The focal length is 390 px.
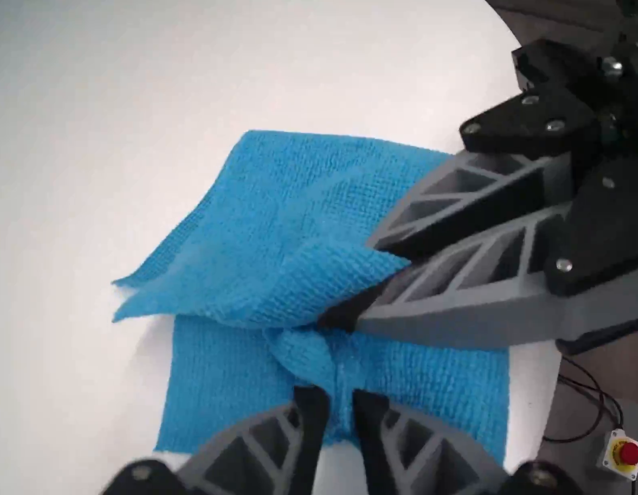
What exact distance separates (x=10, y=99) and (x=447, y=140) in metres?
0.309

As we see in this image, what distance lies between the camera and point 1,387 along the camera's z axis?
0.144 metres

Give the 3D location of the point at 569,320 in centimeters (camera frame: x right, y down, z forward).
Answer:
(5.8, 1.6, 8.4)

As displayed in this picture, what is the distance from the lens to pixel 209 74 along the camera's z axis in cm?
24.8

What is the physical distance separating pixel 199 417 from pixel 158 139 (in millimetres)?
154

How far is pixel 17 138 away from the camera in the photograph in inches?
9.38

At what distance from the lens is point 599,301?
79 mm

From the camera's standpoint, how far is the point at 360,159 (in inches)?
6.89

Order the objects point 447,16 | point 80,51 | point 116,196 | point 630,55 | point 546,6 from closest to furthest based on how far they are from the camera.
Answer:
point 630,55, point 116,196, point 447,16, point 80,51, point 546,6

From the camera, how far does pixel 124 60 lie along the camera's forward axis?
273 mm

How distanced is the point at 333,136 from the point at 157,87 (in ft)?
0.442

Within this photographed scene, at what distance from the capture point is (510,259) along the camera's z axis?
0.096 meters

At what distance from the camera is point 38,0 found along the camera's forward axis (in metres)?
0.396

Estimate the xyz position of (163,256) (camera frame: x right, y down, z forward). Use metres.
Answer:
(-0.064, 0.003, 0.161)

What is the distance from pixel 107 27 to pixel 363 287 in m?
0.335

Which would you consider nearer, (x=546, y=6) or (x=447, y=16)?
(x=447, y=16)

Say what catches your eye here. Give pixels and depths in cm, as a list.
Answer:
- napkin (321,253): 11.0 cm

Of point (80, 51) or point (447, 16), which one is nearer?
point (447, 16)
